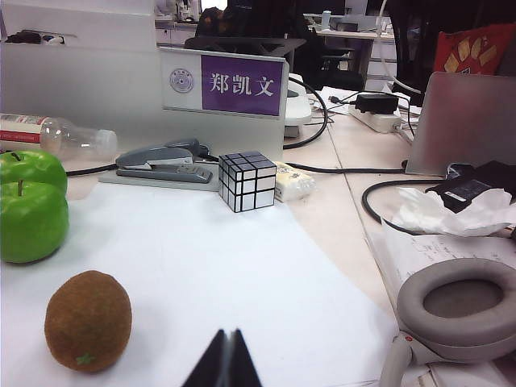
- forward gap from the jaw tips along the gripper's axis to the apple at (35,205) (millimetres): 216
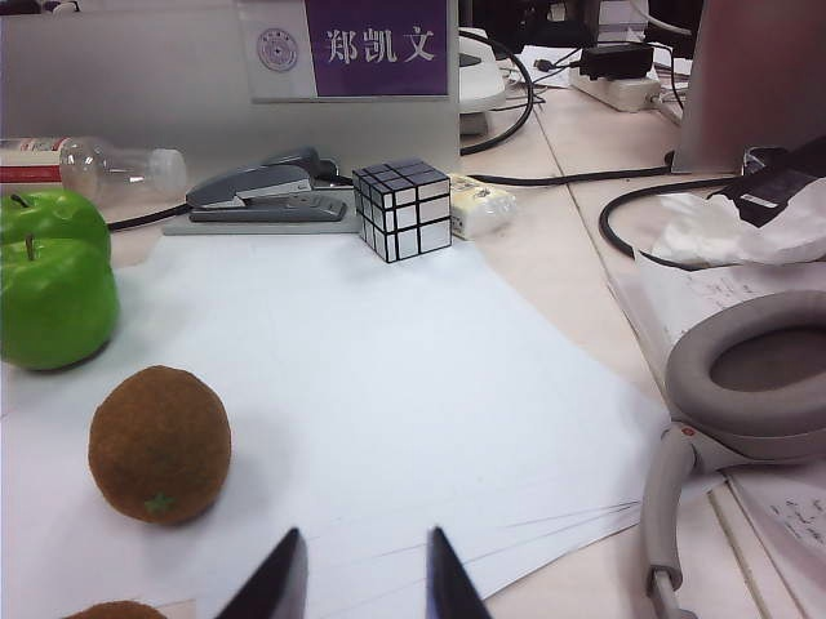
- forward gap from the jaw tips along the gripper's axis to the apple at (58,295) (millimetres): 218
